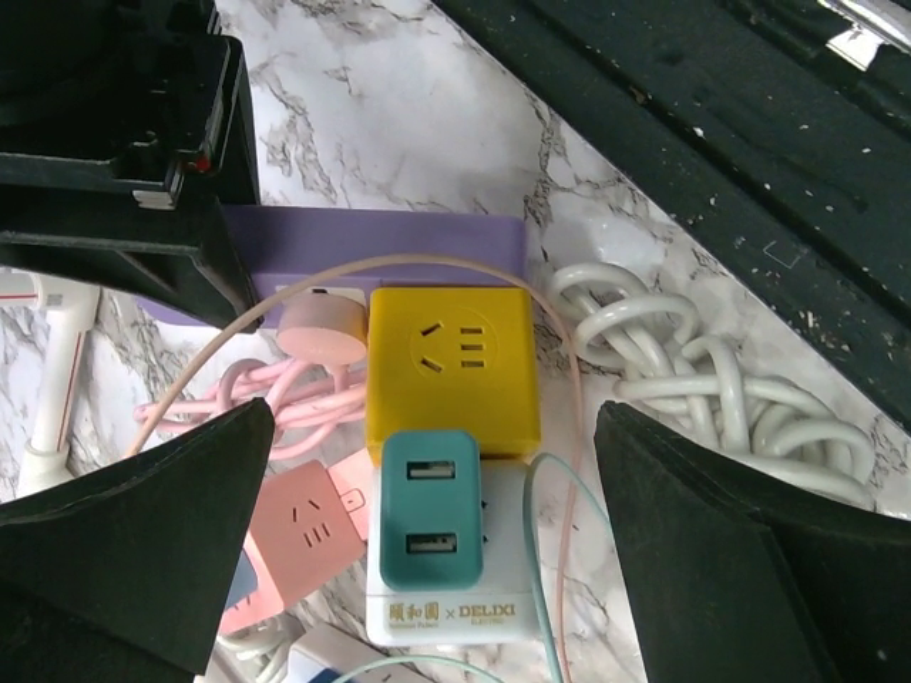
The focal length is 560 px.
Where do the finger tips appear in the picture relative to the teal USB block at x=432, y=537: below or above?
Above
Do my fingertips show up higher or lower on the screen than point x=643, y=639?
Higher
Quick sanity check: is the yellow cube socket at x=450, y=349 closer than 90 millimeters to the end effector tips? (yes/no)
Yes
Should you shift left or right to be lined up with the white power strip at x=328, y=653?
Left
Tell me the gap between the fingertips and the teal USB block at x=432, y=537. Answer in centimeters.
3.0 centimeters
